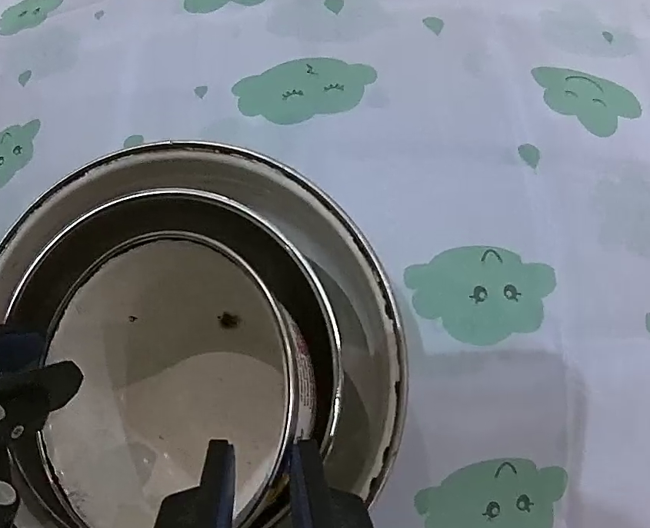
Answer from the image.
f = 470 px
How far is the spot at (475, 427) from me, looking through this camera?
18.2 cm.
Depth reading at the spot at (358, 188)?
21.5 cm.
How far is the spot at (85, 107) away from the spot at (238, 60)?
9.3 cm.
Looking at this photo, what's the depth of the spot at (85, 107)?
24.1 cm.
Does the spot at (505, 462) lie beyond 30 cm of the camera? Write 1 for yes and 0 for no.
0
